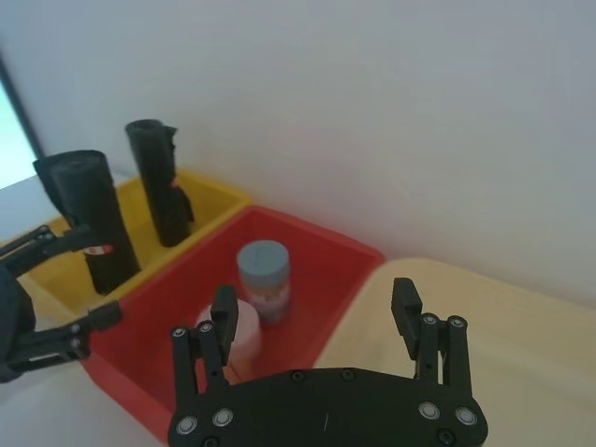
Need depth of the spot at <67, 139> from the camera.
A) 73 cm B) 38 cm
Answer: A) 73 cm
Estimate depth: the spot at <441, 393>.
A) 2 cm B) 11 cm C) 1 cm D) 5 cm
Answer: B) 11 cm
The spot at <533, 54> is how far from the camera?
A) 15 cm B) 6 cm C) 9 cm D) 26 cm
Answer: D) 26 cm
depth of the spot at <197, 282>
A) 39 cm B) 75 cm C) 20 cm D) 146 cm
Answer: A) 39 cm
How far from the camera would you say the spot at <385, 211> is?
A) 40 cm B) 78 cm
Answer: A) 40 cm
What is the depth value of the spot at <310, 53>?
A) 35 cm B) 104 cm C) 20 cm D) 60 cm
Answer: A) 35 cm
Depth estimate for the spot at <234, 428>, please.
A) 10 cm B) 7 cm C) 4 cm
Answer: A) 10 cm
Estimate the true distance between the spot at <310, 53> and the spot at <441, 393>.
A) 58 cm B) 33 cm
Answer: B) 33 cm
